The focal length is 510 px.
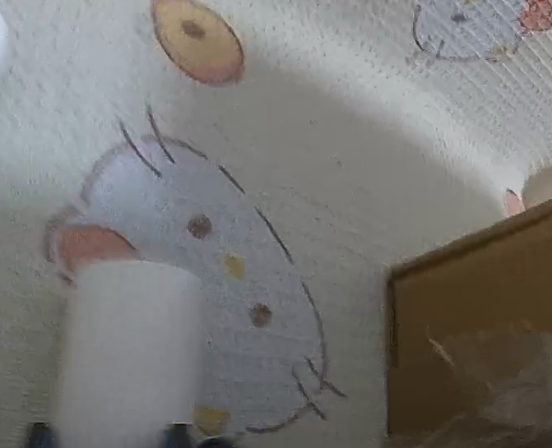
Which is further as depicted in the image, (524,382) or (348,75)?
(348,75)

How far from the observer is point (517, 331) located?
8.05 inches

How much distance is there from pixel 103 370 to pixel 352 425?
0.142 meters

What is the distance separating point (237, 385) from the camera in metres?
0.196

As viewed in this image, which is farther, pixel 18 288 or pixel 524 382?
pixel 524 382

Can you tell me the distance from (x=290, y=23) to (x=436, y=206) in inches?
6.07

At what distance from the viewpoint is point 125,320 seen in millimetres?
139

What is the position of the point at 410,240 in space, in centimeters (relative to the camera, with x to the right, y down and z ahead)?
(8.5, 0.8, 31.1)

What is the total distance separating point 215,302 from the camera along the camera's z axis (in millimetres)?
203

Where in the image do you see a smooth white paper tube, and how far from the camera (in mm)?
[127,372], 133 mm

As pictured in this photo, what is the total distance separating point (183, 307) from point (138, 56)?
0.134 metres

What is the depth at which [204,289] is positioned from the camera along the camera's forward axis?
0.202 meters

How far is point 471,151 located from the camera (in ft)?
1.419

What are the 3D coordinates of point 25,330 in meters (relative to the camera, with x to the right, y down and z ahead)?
(-0.082, 0.035, 0.150)

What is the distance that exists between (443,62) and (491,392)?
265 mm

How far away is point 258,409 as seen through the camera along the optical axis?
199mm

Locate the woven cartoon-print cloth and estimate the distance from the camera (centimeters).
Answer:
(333,10), 32.6 centimeters

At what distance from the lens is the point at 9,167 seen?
0.167 metres

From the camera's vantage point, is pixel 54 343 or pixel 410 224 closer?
pixel 54 343
